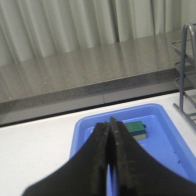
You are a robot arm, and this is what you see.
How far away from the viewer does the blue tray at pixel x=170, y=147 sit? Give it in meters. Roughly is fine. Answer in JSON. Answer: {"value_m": 0.47}
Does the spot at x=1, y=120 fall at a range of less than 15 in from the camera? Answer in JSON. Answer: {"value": false}
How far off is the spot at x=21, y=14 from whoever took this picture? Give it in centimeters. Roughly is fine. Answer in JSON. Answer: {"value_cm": 120}
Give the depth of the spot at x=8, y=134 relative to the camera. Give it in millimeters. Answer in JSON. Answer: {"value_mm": 708}
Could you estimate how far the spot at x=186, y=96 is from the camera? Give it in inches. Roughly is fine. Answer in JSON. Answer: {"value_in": 20}
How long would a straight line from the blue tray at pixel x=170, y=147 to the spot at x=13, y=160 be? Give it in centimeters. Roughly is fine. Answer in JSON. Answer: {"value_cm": 42}
